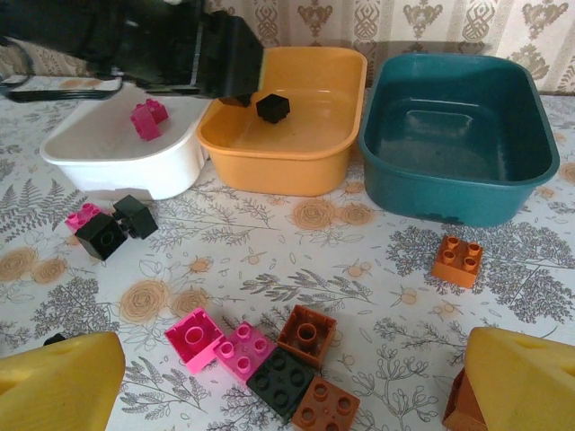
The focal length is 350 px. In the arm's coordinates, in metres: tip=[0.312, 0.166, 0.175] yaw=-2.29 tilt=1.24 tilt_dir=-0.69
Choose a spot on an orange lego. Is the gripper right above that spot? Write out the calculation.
Orange lego: pixel (456, 260)
Spot straight below the gripper: below the picture
Error right in the picture ≈ 0.121 m
Error up in the picture ≈ 0.131 m
Picture right, in the arm's axes = (cos(yaw), sin(yaw)) = (cos(-2.29), sin(-2.29)) = (-0.659, -0.752)
Picture up, in the arm's axes = (-sin(yaw), cos(yaw)) = (0.752, -0.659)
Move = error right * picture right + error up * picture up = 0.121 * (-0.659, -0.752) + 0.131 * (0.752, -0.659) = (0.019, -0.177) m
Target = tip + move = (0.312, 0.166) + (0.019, -0.177) = (0.331, -0.011) m
Distance to move = sqrt(0.019^2 + (-0.177)^2) = 0.178 m
Lined up (within 0.02 m)? 0.178 >= 0.02, so no
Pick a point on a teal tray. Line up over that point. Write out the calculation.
Teal tray: pixel (449, 180)
Spot straight below the gripper: below the picture
Error right in the picture ≈ 0.118 m
Error up in the picture ≈ 0.173 m
Picture right, in the arm's axes = (cos(yaw), sin(yaw)) = (cos(-2.29), sin(-2.29)) = (-0.659, -0.752)
Picture up, in the arm's axes = (-sin(yaw), cos(yaw)) = (0.752, -0.659)
Move = error right * picture right + error up * picture up = 0.118 * (-0.659, -0.752) + 0.173 * (0.752, -0.659) = (0.052, -0.203) m
Target = tip + move = (0.312, 0.166) + (0.052, -0.203) = (0.364, -0.037) m
Distance to move = sqrt(0.052^2 + (-0.203)^2) = 0.210 m
Lined up before moving (within 0.02 m)? 0.210 >= 0.02, so no
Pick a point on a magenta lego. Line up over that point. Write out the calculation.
Magenta lego: pixel (148, 118)
Spot straight below the gripper: below the picture
Error right in the picture ≈ -0.191 m
Error up in the picture ≈ 0.374 m
Picture right, in the arm's axes = (cos(yaw), sin(yaw)) = (cos(-2.29), sin(-2.29)) = (-0.659, -0.752)
Picture up, in the arm's axes = (-sin(yaw), cos(yaw)) = (0.752, -0.659)
Move = error right * picture right + error up * picture up = -0.191 * (-0.659, -0.752) + 0.374 * (0.752, -0.659) = (0.407, -0.103) m
Target = tip + move = (0.312, 0.166) + (0.407, -0.103) = (0.719, 0.063) m
Distance to move = sqrt(0.407^2 + (-0.103)^2) = 0.420 m
Lined up before moving (within 0.02 m)? 0.420 >= 0.02, so no
